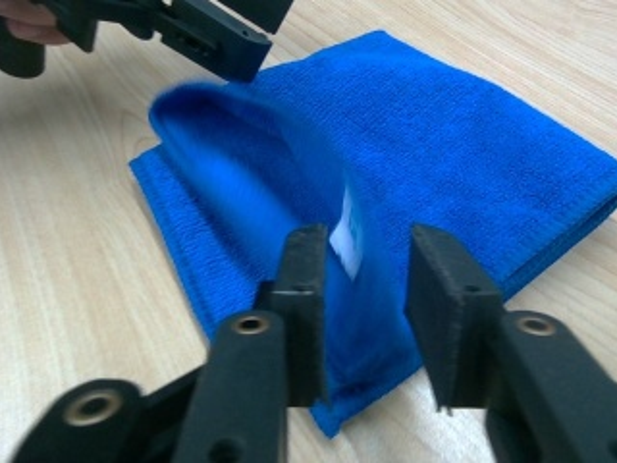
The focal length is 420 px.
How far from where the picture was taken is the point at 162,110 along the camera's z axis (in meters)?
0.198

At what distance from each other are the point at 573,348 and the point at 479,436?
3.06 inches

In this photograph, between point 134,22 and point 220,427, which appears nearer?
point 220,427

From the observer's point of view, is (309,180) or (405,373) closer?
(405,373)

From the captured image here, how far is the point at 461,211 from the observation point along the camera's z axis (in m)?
0.151

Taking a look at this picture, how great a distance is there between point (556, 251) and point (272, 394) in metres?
0.134

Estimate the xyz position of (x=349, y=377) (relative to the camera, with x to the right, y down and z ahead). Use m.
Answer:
(0.011, 0.037, 0.106)

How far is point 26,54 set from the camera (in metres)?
0.222

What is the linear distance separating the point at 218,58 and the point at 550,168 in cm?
13.5

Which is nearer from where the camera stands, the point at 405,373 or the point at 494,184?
the point at 405,373

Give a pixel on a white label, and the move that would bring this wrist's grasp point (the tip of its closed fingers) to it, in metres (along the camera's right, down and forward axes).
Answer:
(344,232), offset (-0.003, -0.006, 0.028)

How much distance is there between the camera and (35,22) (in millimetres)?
200

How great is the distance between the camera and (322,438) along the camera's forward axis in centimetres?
12.7

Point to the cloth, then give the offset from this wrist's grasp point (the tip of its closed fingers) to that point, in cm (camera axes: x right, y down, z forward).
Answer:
(461,145), offset (4.7, -4.1, 5.3)

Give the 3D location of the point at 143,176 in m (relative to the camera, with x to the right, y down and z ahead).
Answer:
(-0.070, -0.024, 0.183)

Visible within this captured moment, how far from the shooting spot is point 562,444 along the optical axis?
0.149 feet

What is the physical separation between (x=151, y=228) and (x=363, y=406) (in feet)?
0.383

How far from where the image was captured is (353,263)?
0.413 feet

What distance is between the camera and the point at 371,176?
0.169 metres
